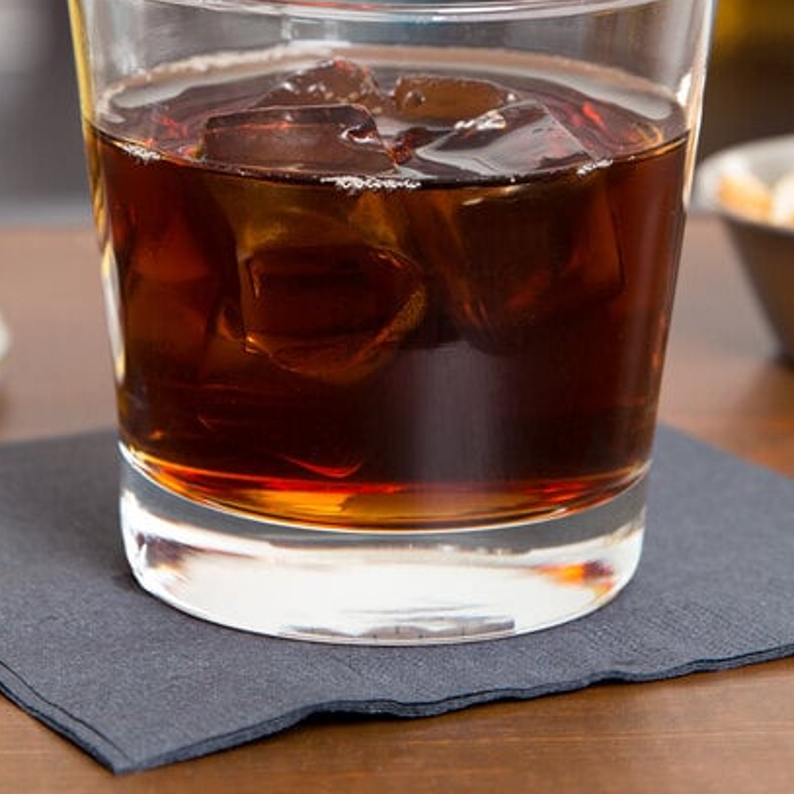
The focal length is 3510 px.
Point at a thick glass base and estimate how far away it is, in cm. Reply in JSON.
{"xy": [379, 568], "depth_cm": 44.9}
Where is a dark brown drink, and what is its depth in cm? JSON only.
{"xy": [387, 285], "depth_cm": 44.4}
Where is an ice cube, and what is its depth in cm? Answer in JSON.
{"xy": [517, 256], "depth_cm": 44.7}
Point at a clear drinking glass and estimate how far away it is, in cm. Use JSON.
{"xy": [391, 242], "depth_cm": 44.2}
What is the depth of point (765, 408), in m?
0.56
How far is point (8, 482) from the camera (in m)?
0.51
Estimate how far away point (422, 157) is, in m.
0.45
